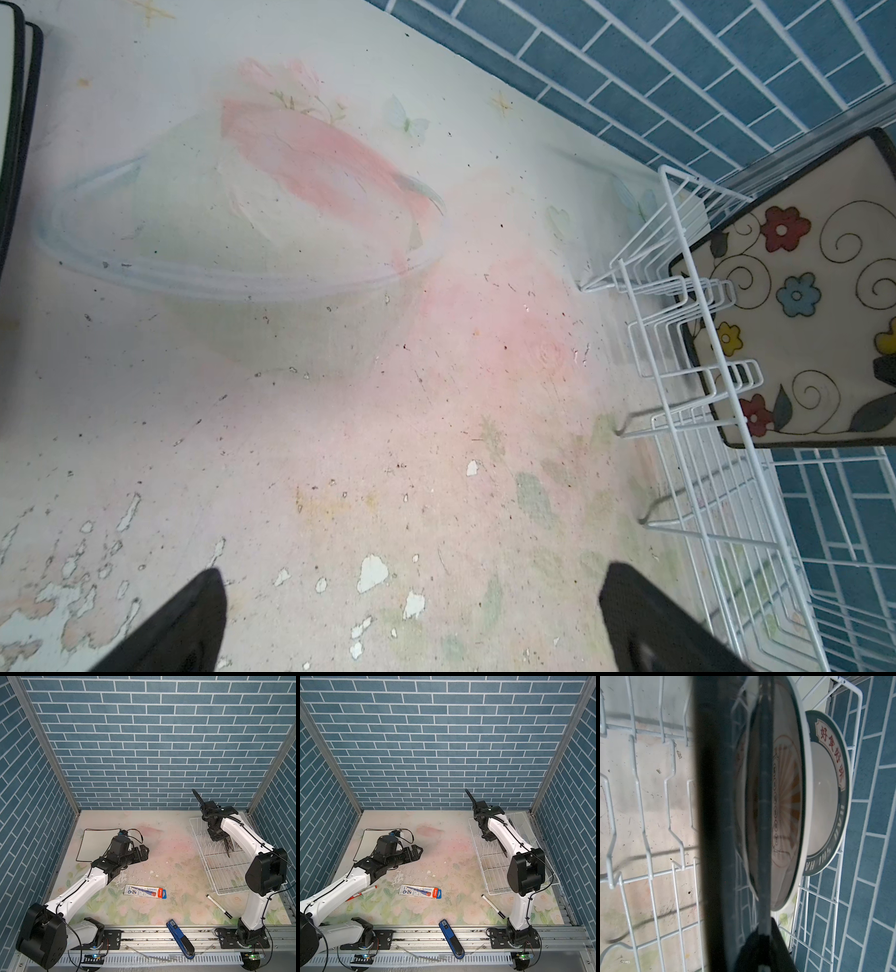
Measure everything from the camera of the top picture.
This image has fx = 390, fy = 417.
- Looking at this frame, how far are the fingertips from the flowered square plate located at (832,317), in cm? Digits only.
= 44.8
